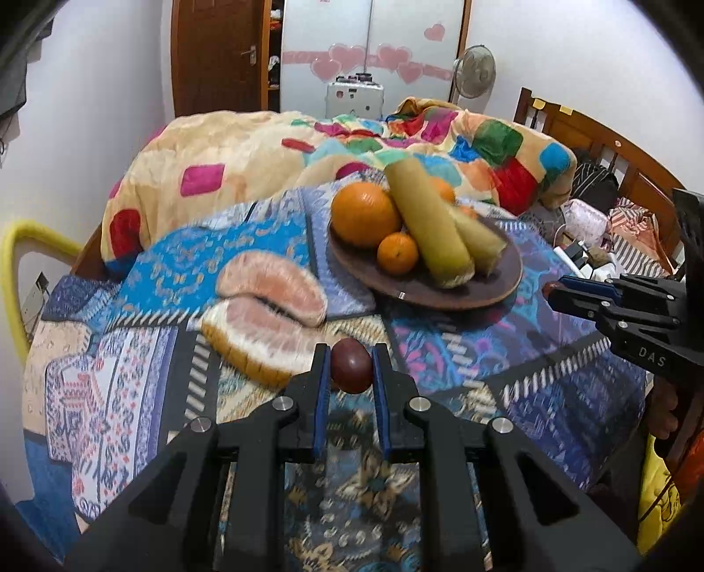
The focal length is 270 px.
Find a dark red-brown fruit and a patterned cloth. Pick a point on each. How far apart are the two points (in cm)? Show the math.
Dark red-brown fruit: pixel (351, 365), depth ≈ 10.8 cm
Patterned cloth: pixel (145, 365), depth ≈ 15.0 cm
Difference across the image ≈ 15.5 cm
Depth difference = 15.0 - 10.8 = 4.2 cm
Straight-line distance = √(difference across the image² + depth difference²) = √(15.5² + 4.2²) = 16.1 cm
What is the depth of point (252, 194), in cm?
44.4
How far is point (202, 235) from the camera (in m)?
0.264
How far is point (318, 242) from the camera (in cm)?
27.0
